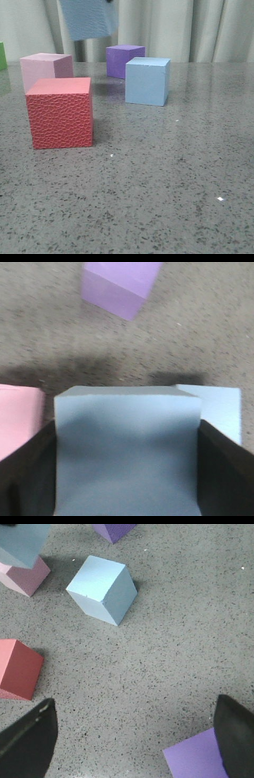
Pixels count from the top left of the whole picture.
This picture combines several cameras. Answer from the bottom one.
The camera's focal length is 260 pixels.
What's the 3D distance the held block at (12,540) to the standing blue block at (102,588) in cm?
11.1 centimetres.
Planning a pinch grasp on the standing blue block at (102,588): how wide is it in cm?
8.3 centimetres.
